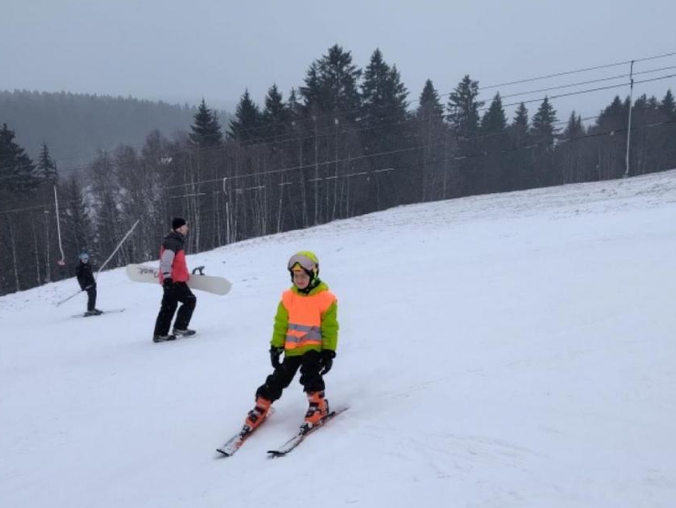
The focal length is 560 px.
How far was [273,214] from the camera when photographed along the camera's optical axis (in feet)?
167

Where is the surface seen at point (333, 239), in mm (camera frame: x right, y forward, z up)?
(-251, 30272, 786)

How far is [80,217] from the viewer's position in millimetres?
54820

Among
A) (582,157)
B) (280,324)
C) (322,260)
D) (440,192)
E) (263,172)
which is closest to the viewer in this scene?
(280,324)

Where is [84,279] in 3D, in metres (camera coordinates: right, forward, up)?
(-7.51, 16.81, -0.76)

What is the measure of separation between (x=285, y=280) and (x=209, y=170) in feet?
114

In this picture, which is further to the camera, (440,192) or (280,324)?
(440,192)

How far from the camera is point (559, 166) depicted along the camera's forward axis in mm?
71571

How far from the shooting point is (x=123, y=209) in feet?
178

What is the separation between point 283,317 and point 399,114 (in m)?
51.9

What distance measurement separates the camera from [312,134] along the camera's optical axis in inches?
1997

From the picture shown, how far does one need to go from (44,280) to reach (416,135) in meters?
37.8

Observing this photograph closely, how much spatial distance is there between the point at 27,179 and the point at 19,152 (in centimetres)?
419

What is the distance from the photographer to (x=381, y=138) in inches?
2087

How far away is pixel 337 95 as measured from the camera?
5536 centimetres

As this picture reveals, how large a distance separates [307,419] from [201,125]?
54.3 metres

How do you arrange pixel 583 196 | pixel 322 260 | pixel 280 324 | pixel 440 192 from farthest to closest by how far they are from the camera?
pixel 440 192 → pixel 583 196 → pixel 322 260 → pixel 280 324

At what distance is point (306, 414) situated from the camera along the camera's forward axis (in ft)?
18.9

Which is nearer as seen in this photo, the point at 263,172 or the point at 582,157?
the point at 263,172

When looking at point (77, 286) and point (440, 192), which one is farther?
point (440, 192)

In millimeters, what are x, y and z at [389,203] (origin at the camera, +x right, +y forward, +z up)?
(4912, 53707, 4838)

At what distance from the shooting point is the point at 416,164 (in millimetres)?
53620

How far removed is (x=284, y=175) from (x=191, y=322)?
3786 centimetres
